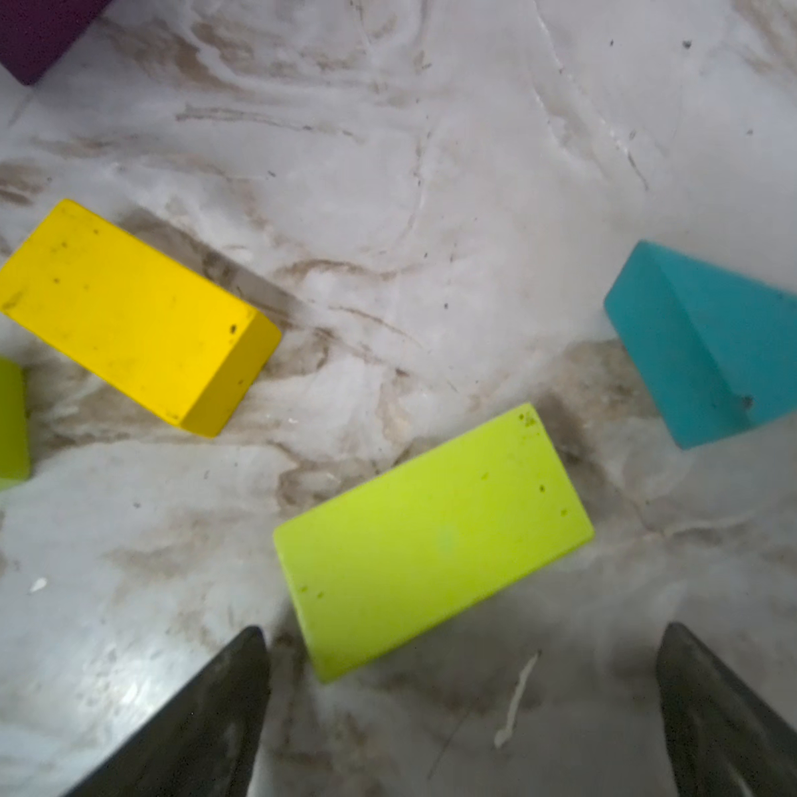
Q1. How far are you from the teal triangle at column 728, row 345? Measure from the fingertips. [inches]
A1. 3.1

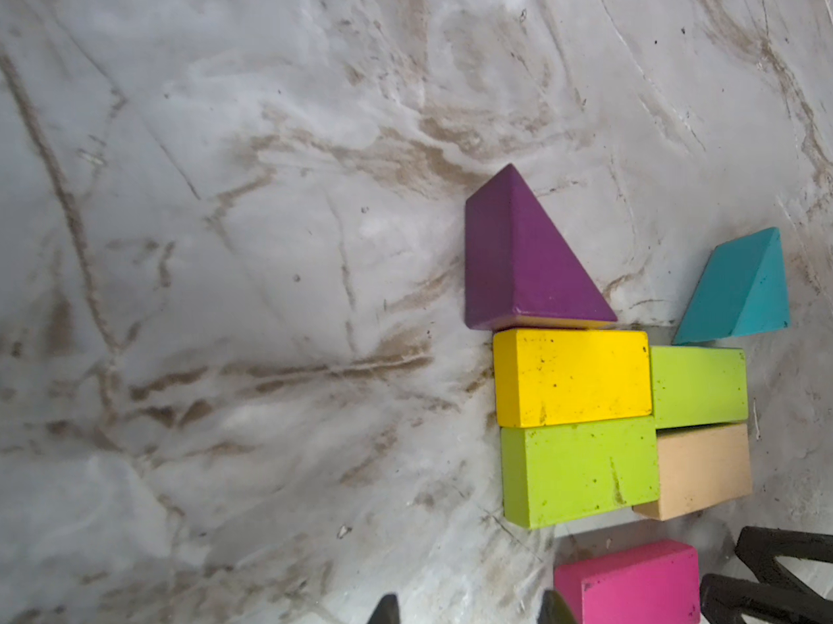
Q2. How far are you from the tan block at column 704, row 470? Measure from the fingertips. [inches]
A2. 5.0

